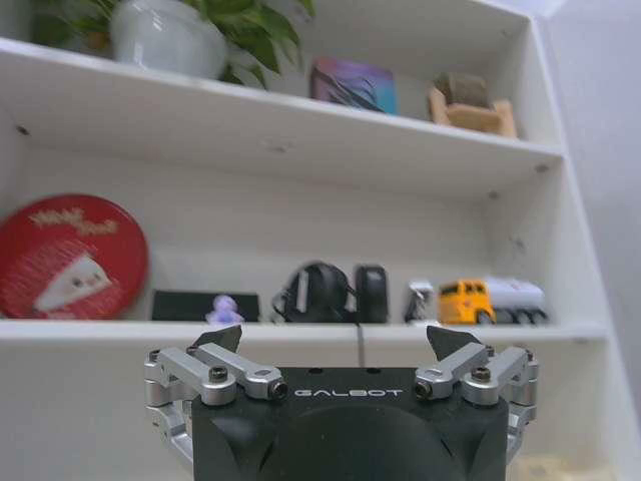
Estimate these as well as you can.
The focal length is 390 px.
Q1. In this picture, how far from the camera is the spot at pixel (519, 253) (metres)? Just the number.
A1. 0.839

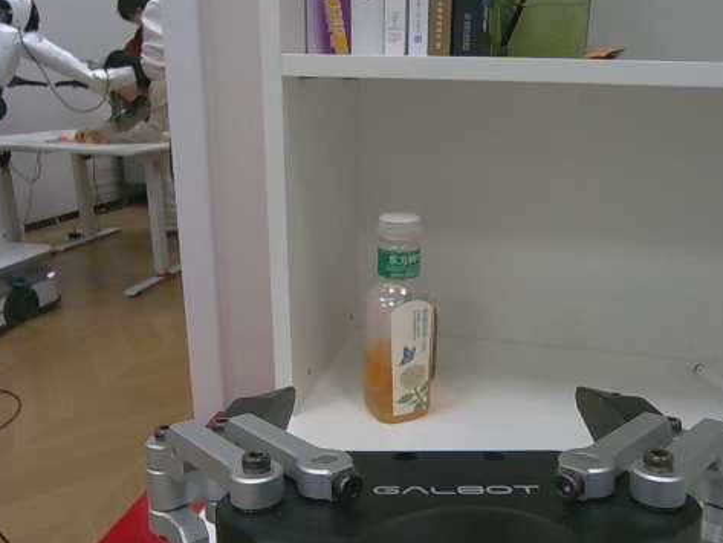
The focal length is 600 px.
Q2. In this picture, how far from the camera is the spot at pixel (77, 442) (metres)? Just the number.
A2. 1.910

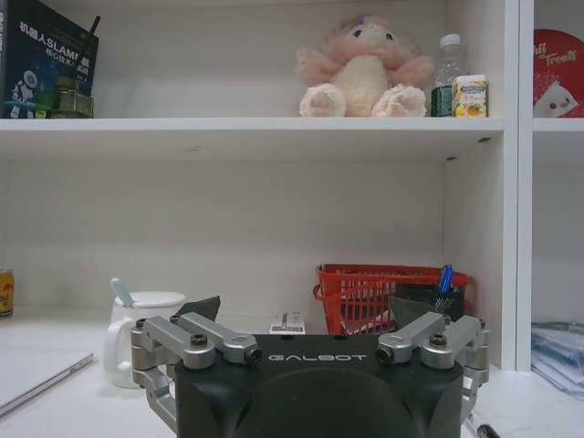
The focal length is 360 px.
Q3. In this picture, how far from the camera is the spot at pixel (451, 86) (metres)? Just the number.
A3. 0.590

